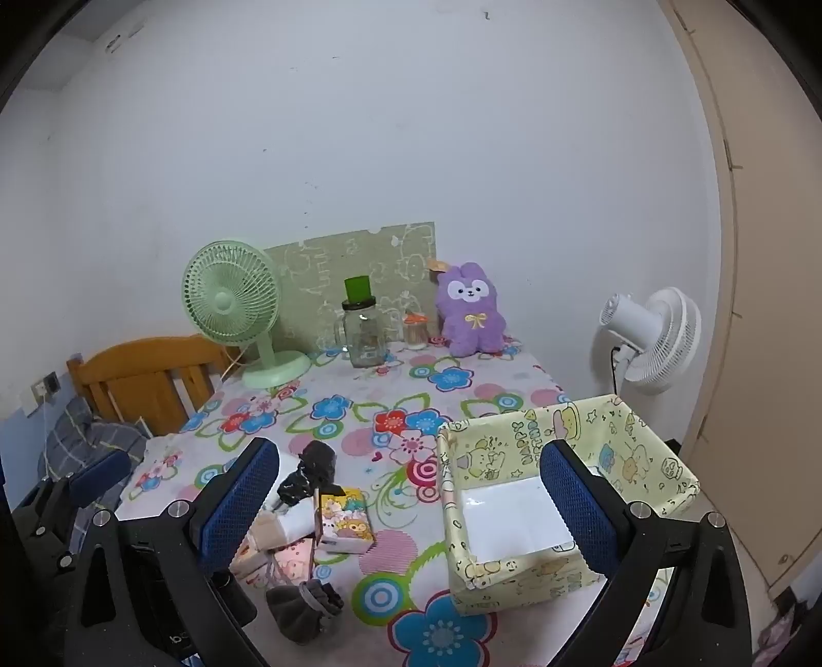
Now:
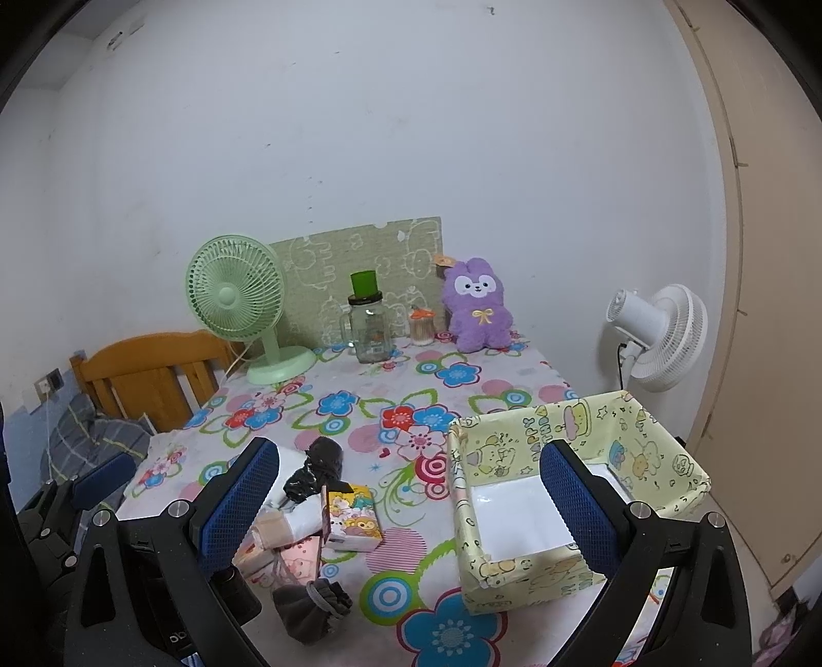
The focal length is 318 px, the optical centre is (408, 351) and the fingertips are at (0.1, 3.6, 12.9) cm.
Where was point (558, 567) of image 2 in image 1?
[545, 569]
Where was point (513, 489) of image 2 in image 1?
[504, 492]
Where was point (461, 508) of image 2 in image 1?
[449, 510]
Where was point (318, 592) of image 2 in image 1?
[310, 592]
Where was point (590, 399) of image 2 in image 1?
[579, 403]
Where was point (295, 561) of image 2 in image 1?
[289, 562]
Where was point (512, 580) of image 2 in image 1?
[498, 581]
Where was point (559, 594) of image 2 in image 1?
[549, 596]
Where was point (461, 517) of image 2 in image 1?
[449, 520]
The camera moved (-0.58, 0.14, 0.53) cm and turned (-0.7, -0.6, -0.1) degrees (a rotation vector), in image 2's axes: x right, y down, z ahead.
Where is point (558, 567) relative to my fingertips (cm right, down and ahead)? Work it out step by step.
In image 1: (545, 569)
Lens distortion: too large to triangulate
Estimated depth ≈ 13.8 cm
Right of the camera ≈ 8.8 cm
Down from the camera ≈ 12.6 cm
From the fingertips = (right, down, depth) − fingertips = (8.8, 12.6, 13.8) − (0.1, 3.6, 12.9) = (8.7, 9.0, 0.9) cm
Between the fingers? no
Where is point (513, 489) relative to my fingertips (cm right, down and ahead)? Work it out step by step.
In image 1: (504, 492)
Lens distortion: too large to triangulate
Estimated depth ≈ 29.0 cm
Right of the camera ≈ 10.7 cm
Down from the camera ≈ 14.1 cm
From the fingertips = (right, down, depth) − fingertips = (10.7, 14.1, 29.0) − (0.1, 3.6, 12.9) = (10.6, 10.5, 16.1) cm
Between the fingers? no
